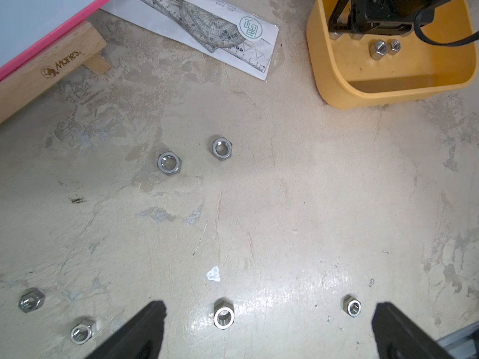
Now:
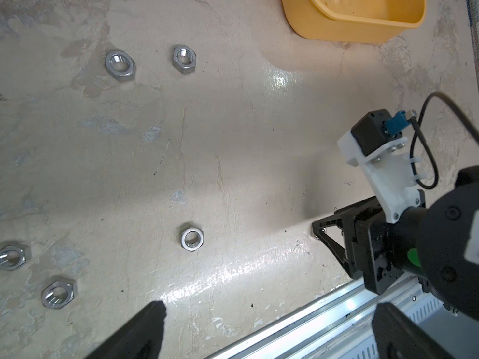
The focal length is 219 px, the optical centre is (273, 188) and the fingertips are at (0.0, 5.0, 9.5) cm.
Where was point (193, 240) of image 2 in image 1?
[225, 316]
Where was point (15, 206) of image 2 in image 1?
[87, 288]
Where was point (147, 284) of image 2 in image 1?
[183, 357]
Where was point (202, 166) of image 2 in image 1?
[235, 244]
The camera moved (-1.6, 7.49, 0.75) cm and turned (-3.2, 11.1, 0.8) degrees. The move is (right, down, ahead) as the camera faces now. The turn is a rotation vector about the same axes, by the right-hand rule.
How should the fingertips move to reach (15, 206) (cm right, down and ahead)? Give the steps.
Match in image 1: (87, 288)
Lens distortion: small, but non-square pixels can throw off triangulation
Depth by eye ≈ 18.7 cm
Right of the camera ≈ -22.2 cm
Down from the camera ≈ 1.5 cm
Offset = (right, down, depth) − fingertips = (-22.2, 1.5, 18.7) − (0.0, 5.0, 9.5) = (-22.2, -3.5, 9.2) cm
Between the fingers? no
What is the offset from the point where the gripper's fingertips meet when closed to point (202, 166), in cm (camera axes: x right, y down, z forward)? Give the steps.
Match in image 1: (235, 244)
Lens distortion: small, but non-square pixels can throw off triangulation
Depth by eye ≈ 25.4 cm
Right of the camera = (x − centre x) × depth ÷ focal length = (202 − 273) × 25.4 ÷ 219 = -8.2 cm
Down from the camera = (y − centre y) × depth ÷ focal length = (166 − 188) × 25.4 ÷ 219 = -2.6 cm
Offset = (right, down, depth) − fingertips = (-8.2, -2.6, 25.4) − (0.0, 5.0, 9.5) = (-8.2, -7.6, 15.9) cm
Between the fingers? no
